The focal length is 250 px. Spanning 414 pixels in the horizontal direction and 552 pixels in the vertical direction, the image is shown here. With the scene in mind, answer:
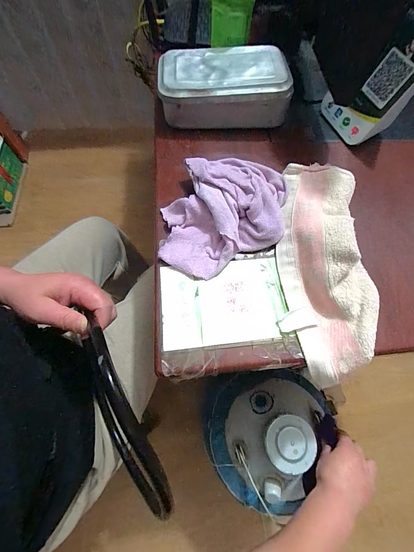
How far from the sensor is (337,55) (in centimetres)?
48.6

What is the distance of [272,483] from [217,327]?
0.368 meters

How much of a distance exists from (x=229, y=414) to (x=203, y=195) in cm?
43.9

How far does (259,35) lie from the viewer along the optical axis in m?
0.427

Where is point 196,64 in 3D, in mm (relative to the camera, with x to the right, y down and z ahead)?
(-14, -318, 386)

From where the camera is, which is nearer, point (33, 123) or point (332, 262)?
point (332, 262)

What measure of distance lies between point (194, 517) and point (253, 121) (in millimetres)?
1083

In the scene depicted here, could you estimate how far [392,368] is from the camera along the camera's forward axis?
0.893 meters

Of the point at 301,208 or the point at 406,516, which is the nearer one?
the point at 301,208

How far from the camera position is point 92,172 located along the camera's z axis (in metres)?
1.296

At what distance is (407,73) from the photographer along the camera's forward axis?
1.048 feet

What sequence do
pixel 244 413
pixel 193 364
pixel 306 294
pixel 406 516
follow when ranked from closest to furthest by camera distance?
pixel 193 364, pixel 306 294, pixel 244 413, pixel 406 516

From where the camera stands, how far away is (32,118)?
115.2 cm

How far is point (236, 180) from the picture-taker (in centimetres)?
31.4

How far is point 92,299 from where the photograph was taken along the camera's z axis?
28.7 cm

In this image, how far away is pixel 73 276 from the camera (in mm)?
297

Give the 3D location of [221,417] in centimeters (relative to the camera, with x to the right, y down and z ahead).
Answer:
(3.4, 29.9, 53.0)

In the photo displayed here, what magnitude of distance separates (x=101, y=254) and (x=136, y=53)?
51.4 centimetres

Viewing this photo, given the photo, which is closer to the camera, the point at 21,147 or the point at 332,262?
the point at 332,262

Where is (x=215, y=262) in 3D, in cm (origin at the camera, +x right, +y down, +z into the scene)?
(1.2, -1.6, 31.6)

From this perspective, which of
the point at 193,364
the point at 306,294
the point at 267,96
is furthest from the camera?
the point at 267,96

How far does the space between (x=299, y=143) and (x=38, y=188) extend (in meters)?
1.249

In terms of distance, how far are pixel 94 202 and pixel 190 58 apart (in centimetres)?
100.8
